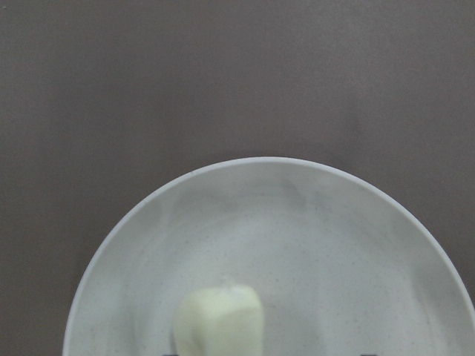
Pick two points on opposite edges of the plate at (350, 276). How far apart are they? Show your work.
Actual span ≈ 17.3 cm
Edges: (93, 256), (447, 256)
Span in the image = 447 − 93 = 354 px
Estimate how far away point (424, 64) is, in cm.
20.6
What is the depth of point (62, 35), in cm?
22.9
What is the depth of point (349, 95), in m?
0.206
